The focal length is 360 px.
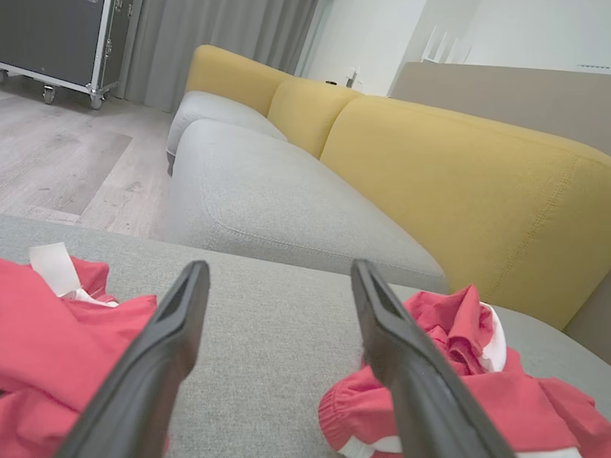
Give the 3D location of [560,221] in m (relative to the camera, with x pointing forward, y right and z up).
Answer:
(0.727, 0.490, 0.014)

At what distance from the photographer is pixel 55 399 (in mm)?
128

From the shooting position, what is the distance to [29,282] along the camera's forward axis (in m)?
0.174

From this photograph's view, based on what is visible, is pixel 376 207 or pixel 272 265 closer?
pixel 272 265

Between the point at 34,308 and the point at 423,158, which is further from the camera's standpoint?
the point at 423,158

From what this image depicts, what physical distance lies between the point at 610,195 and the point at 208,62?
7.937ft

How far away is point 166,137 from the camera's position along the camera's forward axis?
2371 mm

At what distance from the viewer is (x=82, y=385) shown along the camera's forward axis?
0.135 metres

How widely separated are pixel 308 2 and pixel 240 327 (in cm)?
365.8

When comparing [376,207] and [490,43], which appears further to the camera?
[490,43]

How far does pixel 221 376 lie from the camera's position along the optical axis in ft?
0.754

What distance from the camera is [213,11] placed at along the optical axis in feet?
10.049

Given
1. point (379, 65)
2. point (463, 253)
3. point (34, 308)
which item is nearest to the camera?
point (34, 308)

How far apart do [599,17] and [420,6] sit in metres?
0.758

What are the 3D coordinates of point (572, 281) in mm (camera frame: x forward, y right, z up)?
(802, 570, -114)

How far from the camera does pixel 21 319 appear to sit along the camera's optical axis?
15.1 cm

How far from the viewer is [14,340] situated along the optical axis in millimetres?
140

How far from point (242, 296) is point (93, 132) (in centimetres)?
198.0

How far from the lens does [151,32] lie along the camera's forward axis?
9.750ft

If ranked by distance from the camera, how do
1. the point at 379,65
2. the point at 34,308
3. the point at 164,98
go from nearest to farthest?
the point at 34,308, the point at 379,65, the point at 164,98

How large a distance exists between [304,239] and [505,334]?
32.9 centimetres

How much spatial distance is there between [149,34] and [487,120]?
9.798 ft

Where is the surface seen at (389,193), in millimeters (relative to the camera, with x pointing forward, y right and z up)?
(1140, 256, 109)
